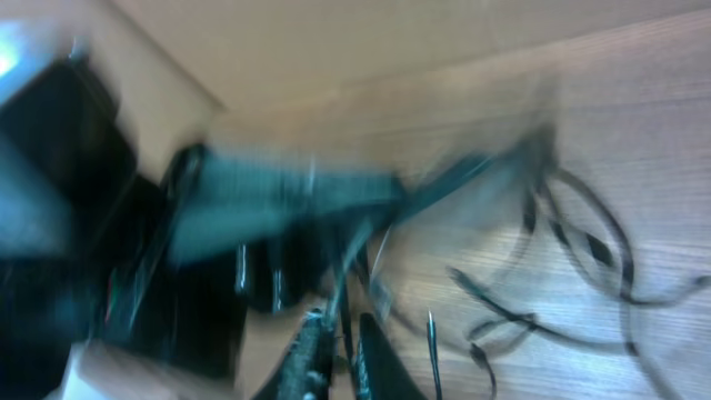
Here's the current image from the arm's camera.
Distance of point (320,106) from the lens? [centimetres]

Maybe 90.0 centimetres.

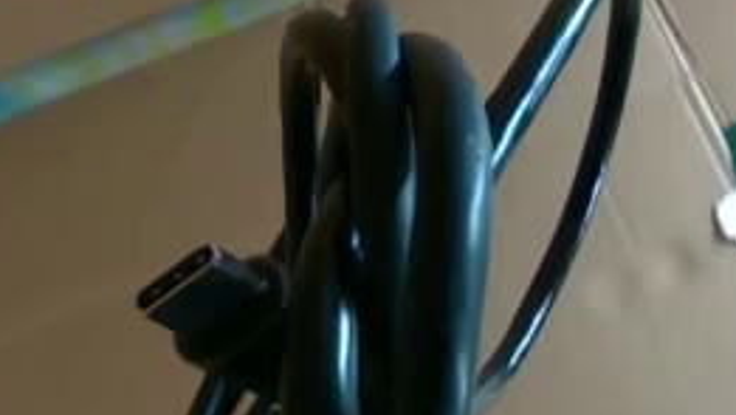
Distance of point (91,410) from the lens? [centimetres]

Maybe 82.9 centimetres.

